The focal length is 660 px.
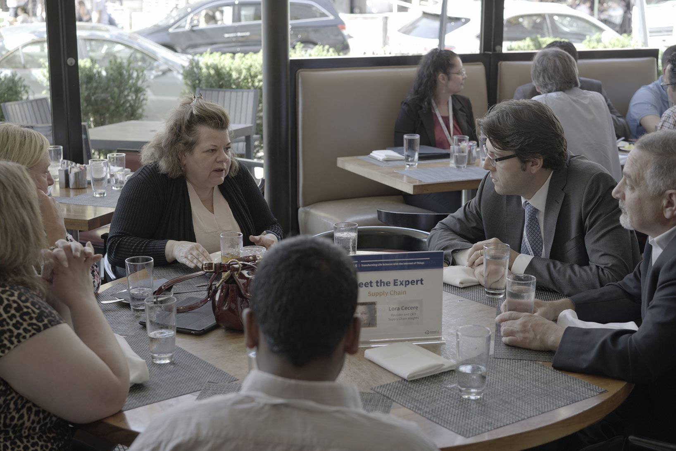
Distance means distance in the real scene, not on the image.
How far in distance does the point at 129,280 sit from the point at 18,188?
1.96 feet

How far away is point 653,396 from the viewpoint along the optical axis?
5.41ft

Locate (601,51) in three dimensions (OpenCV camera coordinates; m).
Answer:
(2.36, -1.55, 5.95)

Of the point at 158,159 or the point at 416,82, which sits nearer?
the point at 158,159

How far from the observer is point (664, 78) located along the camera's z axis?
14.8 ft

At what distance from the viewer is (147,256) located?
2369 millimetres

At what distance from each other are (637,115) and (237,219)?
405 cm

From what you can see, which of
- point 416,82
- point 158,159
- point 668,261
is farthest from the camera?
point 416,82

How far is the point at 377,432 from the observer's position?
2.66 ft

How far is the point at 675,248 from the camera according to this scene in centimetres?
159

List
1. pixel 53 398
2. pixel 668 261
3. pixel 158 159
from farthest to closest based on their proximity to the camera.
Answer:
pixel 158 159, pixel 668 261, pixel 53 398

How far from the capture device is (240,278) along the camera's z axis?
5.67 ft

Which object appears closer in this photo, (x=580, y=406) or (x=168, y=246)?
(x=580, y=406)

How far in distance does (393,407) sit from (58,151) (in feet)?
10.4

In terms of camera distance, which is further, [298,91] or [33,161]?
[298,91]

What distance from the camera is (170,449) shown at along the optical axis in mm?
825

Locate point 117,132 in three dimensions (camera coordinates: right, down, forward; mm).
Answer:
(-1872, -791, 5648)

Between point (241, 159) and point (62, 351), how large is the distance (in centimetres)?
340

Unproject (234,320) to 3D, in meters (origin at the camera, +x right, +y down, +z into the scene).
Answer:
(-0.26, 0.24, 1.69)

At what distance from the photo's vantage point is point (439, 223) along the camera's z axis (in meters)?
2.64

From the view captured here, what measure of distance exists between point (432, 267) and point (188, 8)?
18.8ft

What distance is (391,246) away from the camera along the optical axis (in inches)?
109

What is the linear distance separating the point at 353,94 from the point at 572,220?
2.76 meters
